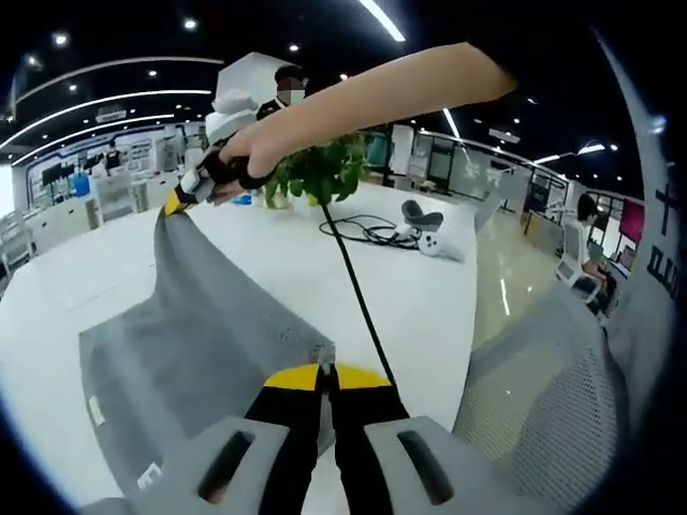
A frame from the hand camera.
deeper object, point (465, 333) vs point (154, 189) ... Point (154, 189)
point (375, 159) distance from lens ... 177.8 cm
point (154, 189) to point (465, 333) straight line ... 285.7 cm
point (459, 117) to point (451, 236) dist ... 578.2 cm
straight-line distance point (375, 159) to point (264, 205) ... 130.2 cm
point (459, 117) depth (from camera) ... 435.0 cm
